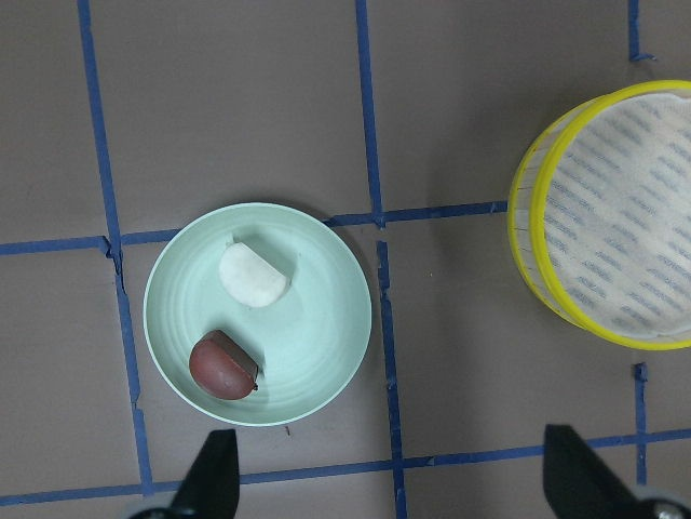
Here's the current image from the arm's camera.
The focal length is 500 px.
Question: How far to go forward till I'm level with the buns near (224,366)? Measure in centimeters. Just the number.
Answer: 26.9

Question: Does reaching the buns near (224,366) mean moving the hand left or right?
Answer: left

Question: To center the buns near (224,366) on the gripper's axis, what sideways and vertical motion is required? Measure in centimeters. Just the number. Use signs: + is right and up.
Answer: [-12.1, -6.2]

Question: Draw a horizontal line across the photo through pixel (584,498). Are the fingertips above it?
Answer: yes

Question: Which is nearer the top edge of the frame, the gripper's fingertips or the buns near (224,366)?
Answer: the buns near (224,366)

